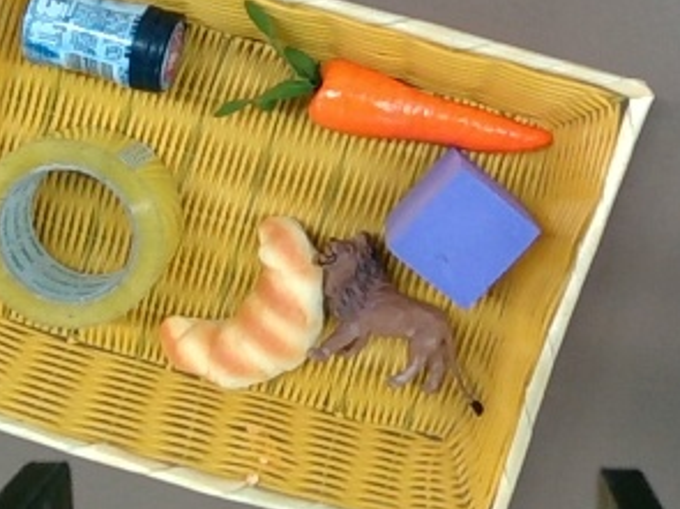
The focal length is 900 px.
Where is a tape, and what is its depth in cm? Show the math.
Location: (51, 293)
Opposite edges: (74, 137), (74, 325)
Apparent size = 325 - 137 = 188 px
Physical size ≈ 11.1 cm
Distance from the camera = focal length * physical size / apparent size = 900 * 11.1 / 188 = 53.1 cm
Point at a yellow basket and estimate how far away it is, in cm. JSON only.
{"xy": [328, 443], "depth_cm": 55.9}
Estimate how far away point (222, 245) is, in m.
0.561
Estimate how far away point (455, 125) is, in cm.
51.9
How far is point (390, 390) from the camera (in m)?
0.571
